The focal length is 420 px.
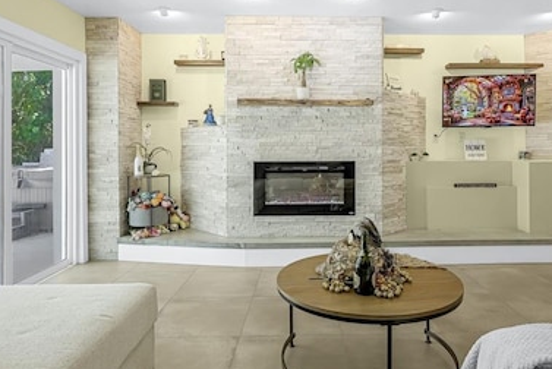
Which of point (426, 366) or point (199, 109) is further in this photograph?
point (199, 109)

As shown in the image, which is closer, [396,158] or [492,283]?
[492,283]

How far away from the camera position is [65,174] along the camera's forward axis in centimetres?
445

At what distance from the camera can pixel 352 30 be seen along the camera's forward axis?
4.26 meters

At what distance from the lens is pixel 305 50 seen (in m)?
4.32

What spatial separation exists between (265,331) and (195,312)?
0.62 meters

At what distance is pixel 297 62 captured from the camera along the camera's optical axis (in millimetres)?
4190

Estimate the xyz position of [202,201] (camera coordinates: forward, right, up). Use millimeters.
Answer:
(4816, -802, -178)

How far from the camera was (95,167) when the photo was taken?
4549mm

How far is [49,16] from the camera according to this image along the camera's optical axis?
389cm

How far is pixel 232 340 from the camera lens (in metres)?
2.65

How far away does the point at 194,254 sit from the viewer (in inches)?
171

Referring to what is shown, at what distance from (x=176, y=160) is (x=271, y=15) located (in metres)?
2.06

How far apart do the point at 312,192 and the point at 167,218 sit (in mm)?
1619

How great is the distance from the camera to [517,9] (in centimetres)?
387

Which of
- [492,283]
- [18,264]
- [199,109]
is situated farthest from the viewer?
[199,109]

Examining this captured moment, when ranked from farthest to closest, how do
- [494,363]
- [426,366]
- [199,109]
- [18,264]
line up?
[199,109] → [18,264] → [426,366] → [494,363]

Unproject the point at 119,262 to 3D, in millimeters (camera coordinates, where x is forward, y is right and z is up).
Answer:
(4487, -1577, -788)

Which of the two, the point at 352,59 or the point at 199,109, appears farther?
the point at 199,109

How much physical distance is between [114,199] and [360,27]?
315 cm

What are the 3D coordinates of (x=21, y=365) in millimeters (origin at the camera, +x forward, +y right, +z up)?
(1362, -756, -538)

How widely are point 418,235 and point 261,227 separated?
5.45 ft

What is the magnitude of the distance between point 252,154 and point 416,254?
198 centimetres
